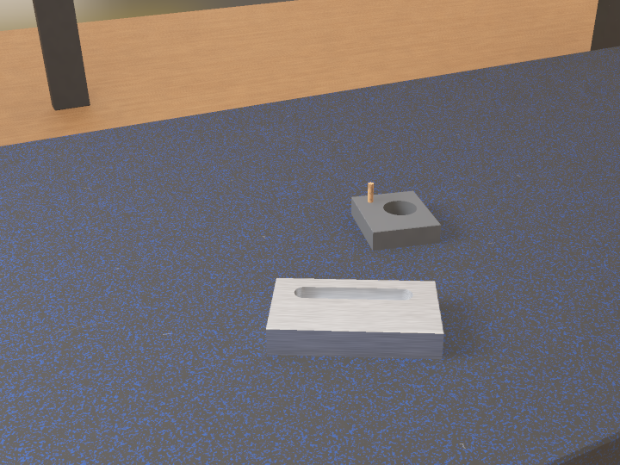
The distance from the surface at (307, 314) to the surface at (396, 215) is 16.8 centimetres.
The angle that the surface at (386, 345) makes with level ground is 90 degrees.
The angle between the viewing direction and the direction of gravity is 62 degrees.
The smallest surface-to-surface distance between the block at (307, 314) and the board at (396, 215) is 7.9 centimetres.
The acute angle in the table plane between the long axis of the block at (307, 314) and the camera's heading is 86 degrees.
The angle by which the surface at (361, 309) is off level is 0 degrees.
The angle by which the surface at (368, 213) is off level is 1 degree.
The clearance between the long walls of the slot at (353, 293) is 1.4 centimetres.
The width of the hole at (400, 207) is 2.9 centimetres.
